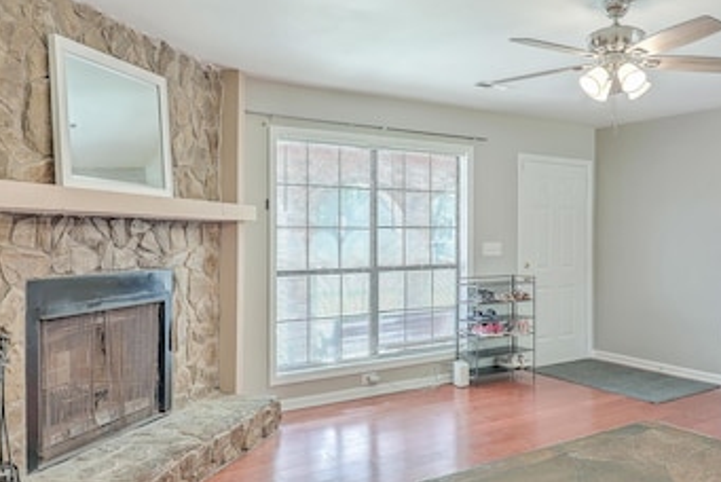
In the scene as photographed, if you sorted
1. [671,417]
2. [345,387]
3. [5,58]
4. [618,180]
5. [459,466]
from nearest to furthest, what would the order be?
[5,58]
[459,466]
[671,417]
[345,387]
[618,180]

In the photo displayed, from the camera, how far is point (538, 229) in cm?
598

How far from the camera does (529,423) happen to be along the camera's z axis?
424cm

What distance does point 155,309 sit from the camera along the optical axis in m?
3.90

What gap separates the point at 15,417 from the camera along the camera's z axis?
296 cm

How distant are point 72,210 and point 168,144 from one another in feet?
3.24

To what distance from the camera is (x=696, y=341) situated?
532cm

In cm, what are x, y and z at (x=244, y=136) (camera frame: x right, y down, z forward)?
(-79, -74, 463)

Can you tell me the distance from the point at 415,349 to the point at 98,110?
3107 millimetres

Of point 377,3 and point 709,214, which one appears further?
point 709,214

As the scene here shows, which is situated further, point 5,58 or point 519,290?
point 519,290

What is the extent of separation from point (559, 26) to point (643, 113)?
8.97 feet

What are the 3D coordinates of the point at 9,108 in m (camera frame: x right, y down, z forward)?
(-1.47, -0.57, 2.95)

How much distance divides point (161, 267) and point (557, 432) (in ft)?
8.91

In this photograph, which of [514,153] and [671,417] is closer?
[671,417]

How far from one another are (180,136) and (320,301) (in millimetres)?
1628

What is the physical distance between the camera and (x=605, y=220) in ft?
20.5

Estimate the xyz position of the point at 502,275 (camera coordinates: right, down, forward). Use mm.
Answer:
(1354, 328, 5767)

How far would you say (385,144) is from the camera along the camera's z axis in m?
5.21

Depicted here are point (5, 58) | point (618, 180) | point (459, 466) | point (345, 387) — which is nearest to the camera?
point (5, 58)

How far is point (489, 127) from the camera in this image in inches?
225

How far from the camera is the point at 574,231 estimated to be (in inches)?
245

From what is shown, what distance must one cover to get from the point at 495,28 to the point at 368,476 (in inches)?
100
